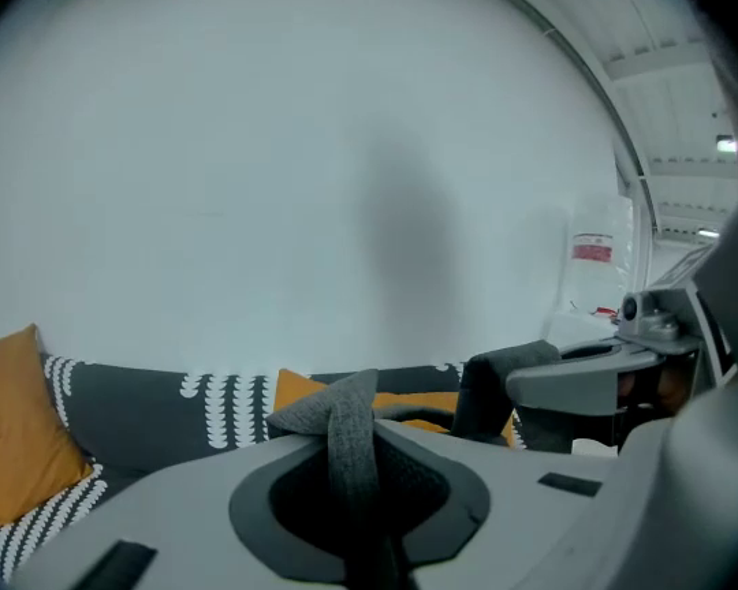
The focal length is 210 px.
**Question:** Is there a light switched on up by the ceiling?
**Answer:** Yes, a light is glowing near the ceiling on the right side.

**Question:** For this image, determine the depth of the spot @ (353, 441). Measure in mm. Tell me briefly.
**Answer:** 72 mm or so.

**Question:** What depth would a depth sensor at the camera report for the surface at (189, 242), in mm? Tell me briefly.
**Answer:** The surface at (189, 242) sits about 350 mm away.

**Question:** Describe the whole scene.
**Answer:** A dark sofa with a white leaf-like pattern and orange cushions stands against a large, plain pale wall. In front of it are smooth grey equipment parts with dark grey fabric in and around them. On the right, a clear-wrapped white item with a red label sits near the wall, under a ribbed white ceiling.

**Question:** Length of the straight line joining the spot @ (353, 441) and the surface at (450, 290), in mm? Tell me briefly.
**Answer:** About 545 mm.

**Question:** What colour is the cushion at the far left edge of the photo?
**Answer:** It is a mustard orange colour.

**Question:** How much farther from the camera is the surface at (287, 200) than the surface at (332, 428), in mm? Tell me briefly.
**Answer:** About 326 mm.

